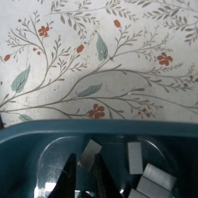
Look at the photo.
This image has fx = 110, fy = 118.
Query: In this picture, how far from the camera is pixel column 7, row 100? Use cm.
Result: Roughly 11.0 centimetres.
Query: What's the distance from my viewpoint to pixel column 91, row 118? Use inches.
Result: 4.6 inches, roughly.
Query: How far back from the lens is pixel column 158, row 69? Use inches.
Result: Maybe 5.0 inches.
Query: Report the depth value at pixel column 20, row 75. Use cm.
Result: It's roughly 11.4 centimetres from the lens.
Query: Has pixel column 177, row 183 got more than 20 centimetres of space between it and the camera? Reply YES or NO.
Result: NO
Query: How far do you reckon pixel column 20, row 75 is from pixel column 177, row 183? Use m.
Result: Approximately 0.183 metres.
